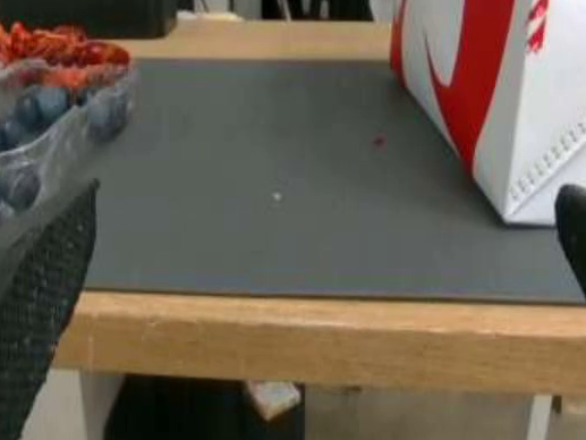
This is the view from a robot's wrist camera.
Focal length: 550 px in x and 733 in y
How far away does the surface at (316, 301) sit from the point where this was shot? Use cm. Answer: 23.4 centimeters
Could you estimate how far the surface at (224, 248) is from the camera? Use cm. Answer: 26.4 centimeters
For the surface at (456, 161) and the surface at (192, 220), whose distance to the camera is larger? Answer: The surface at (456, 161)
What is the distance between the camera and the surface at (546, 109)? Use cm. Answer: 26.3 centimeters
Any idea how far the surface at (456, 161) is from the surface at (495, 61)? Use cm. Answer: 8.1 centimeters
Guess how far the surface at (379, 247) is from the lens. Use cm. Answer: 26.7 centimeters
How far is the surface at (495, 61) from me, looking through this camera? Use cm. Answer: 28.3 centimeters
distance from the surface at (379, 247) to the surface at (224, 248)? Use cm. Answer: 7.4 centimeters
